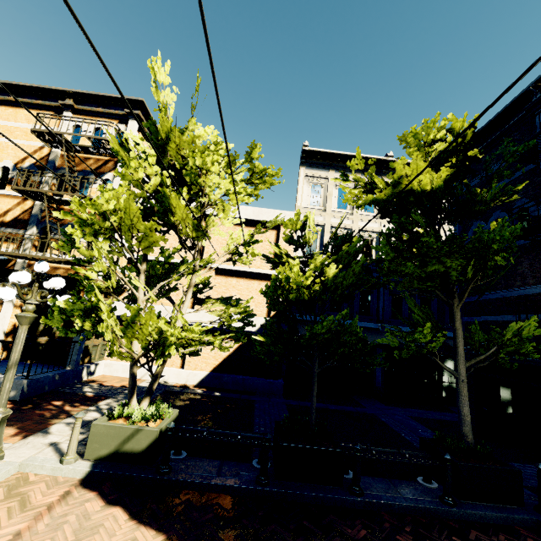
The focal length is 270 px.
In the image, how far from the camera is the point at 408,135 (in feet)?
21.4

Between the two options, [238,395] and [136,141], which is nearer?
[136,141]

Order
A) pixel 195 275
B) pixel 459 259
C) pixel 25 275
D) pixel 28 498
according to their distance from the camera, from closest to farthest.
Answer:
pixel 28 498 → pixel 25 275 → pixel 459 259 → pixel 195 275

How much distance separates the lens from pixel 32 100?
12438 millimetres

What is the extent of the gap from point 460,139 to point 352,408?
33.5 ft

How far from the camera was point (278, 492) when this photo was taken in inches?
197

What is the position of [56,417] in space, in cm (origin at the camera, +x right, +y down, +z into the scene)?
(-566, 387, 714)

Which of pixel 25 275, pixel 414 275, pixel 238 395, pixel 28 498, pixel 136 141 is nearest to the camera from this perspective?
pixel 28 498

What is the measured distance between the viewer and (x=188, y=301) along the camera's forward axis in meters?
6.73

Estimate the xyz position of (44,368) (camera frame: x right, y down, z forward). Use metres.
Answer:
(-8.31, 3.59, 9.94)

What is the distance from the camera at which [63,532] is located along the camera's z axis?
3715 millimetres

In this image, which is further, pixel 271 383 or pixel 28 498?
pixel 271 383

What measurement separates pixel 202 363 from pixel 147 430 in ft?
25.6

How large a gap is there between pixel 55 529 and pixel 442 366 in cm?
747

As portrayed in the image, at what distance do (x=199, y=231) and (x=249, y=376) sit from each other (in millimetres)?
9114

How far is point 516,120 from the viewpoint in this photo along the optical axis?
975 centimetres

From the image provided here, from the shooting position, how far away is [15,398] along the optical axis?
26.2 feet

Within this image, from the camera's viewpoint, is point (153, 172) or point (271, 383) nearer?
point (153, 172)

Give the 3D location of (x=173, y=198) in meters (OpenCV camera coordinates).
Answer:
(-2.03, -1.52, 5.67)

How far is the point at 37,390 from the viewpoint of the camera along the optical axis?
28.4 feet

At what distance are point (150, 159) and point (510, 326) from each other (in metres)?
8.67

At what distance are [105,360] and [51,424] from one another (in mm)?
6516

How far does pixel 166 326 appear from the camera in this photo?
5.24m
